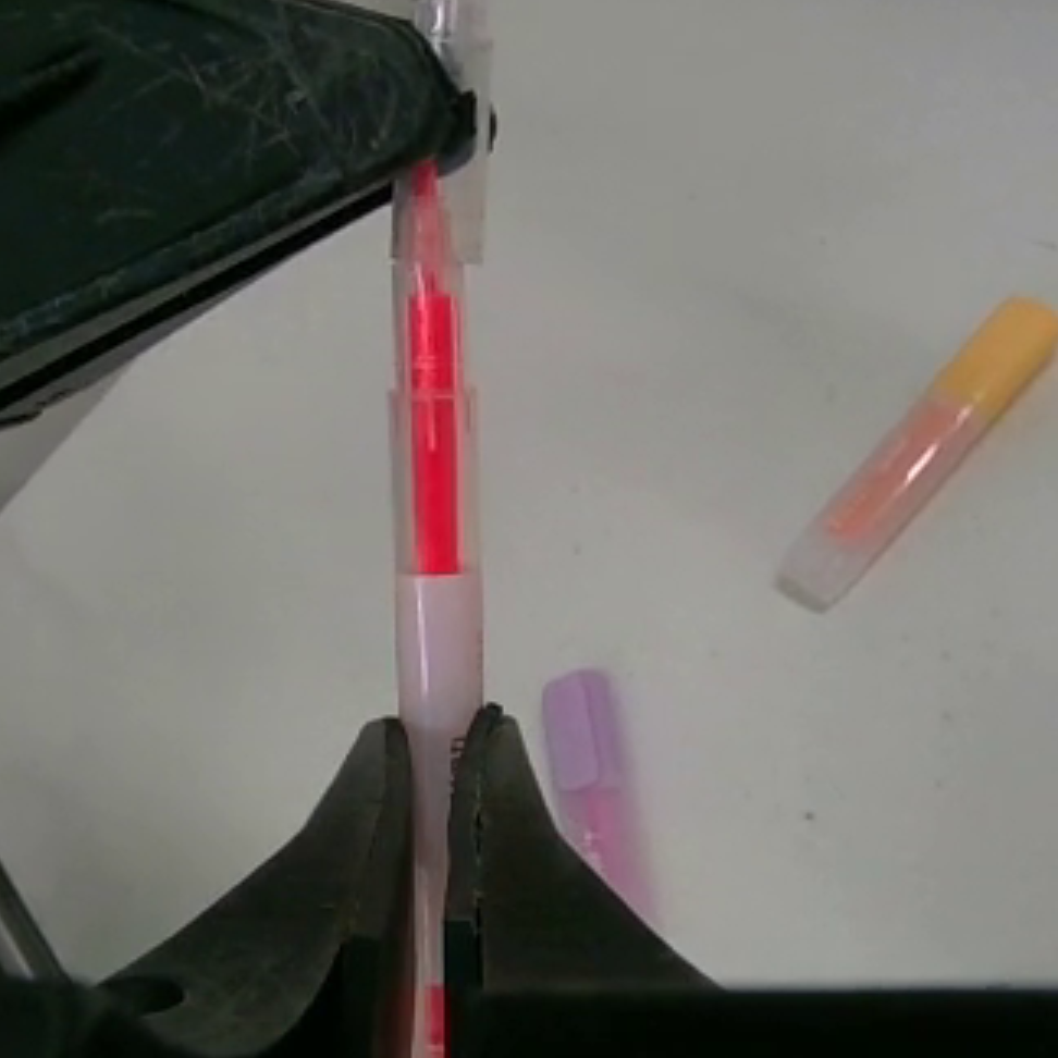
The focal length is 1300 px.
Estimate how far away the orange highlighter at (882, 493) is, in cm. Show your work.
Physical span ~ 12.1 cm
Opposite edges: (793, 596), (1048, 306)
Apparent span = sqrt((1048 - 793)**2 + (596 - 306)**2) = 386 px
Distance = focal length * physical span / apparent span = 1300 * 12.1 / 386 = 40.8 cm
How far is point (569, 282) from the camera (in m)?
0.546
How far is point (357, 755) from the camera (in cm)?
12.9
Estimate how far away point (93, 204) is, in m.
0.132
